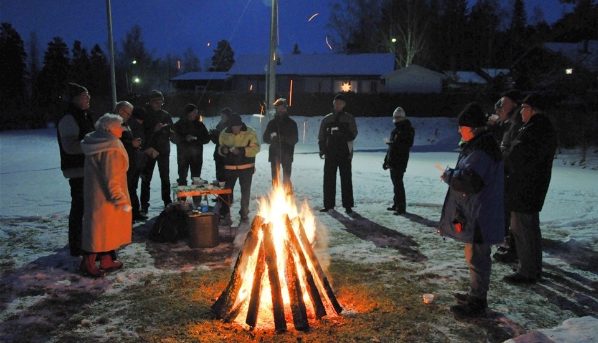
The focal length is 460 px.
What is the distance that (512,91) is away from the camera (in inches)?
256

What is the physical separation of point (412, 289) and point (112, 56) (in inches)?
556

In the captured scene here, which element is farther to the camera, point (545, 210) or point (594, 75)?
point (594, 75)

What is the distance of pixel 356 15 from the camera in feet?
165

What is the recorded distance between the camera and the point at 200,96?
36375 mm

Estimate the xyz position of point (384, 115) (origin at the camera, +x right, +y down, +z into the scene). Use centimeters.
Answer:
(613, -401, 3309)

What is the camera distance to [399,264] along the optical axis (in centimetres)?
616

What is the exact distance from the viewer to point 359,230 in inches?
307

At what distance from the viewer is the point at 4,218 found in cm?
823

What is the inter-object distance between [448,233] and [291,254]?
5.25 ft

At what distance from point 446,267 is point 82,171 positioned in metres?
4.93

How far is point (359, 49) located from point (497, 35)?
1604 cm

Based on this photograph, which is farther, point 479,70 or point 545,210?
point 479,70

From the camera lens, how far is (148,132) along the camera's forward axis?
855cm

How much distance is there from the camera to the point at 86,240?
551 cm

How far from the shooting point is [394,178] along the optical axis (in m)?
8.94

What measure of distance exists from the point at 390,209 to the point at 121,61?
66.2 metres

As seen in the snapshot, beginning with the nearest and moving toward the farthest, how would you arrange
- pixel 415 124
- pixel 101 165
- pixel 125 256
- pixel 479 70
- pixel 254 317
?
pixel 254 317
pixel 101 165
pixel 125 256
pixel 415 124
pixel 479 70

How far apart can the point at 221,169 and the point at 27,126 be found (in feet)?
111

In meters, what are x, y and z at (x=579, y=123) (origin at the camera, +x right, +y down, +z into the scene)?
(11.97, -2.05, 19.75)

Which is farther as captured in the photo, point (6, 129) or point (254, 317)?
point (6, 129)

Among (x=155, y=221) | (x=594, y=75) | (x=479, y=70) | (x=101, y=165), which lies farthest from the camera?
(x=479, y=70)

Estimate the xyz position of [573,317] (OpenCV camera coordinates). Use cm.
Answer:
(274, 146, 462)
